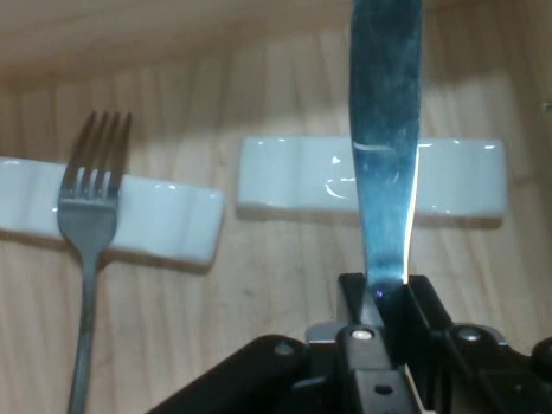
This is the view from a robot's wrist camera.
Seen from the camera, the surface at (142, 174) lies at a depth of 32.7 cm.
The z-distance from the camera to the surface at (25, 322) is 32.2 cm.
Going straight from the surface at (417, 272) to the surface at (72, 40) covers 17.4 cm.
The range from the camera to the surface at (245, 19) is 30.6 cm.
